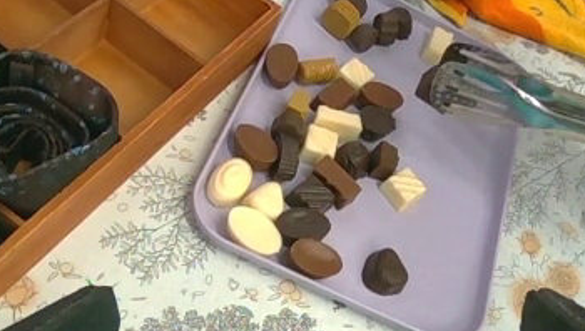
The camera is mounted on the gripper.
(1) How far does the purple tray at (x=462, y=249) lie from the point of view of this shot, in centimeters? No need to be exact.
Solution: 53
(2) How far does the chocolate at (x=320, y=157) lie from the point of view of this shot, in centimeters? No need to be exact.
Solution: 52
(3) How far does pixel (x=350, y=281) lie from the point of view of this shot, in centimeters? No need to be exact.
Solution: 49
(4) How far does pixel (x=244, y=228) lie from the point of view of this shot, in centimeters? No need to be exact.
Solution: 46
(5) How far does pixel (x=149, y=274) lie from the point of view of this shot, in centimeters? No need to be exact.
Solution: 45
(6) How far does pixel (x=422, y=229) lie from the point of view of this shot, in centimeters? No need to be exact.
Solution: 53
